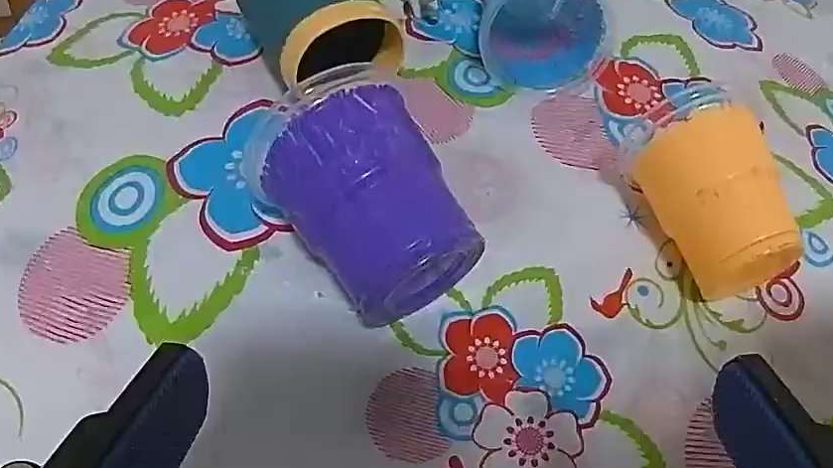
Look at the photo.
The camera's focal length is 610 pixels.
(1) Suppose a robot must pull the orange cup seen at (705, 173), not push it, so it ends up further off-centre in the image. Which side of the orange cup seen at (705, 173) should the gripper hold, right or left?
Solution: Right.
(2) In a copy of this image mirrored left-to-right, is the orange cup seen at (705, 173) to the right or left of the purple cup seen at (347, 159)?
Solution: Left.
